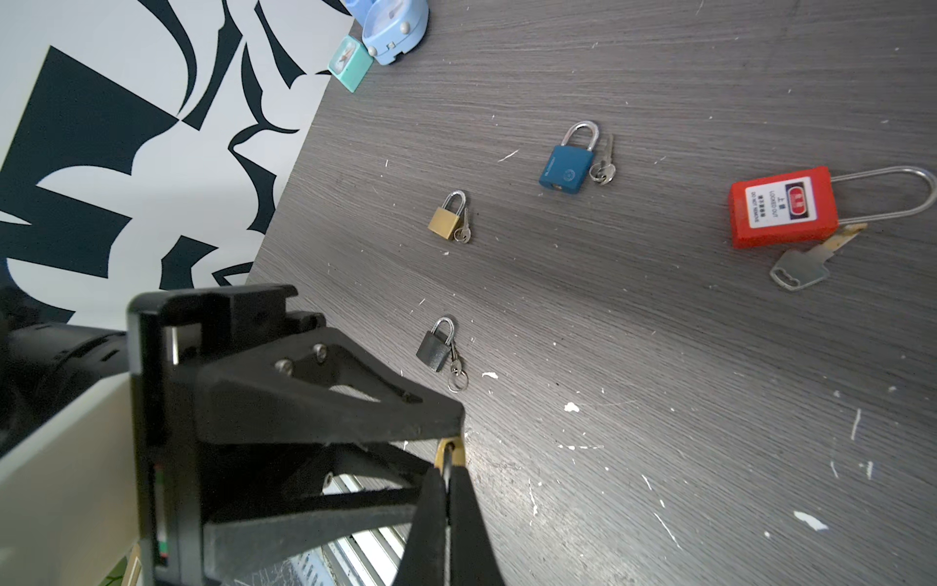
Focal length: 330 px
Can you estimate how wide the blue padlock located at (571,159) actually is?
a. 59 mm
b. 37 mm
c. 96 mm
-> b
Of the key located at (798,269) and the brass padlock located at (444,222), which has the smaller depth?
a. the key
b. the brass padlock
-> a
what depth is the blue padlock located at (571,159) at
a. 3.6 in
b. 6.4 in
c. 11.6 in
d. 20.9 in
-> c
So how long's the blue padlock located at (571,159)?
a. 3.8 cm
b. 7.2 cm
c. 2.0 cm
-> b
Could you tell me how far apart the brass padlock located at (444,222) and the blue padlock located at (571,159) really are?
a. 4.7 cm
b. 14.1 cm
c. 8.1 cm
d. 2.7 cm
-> b
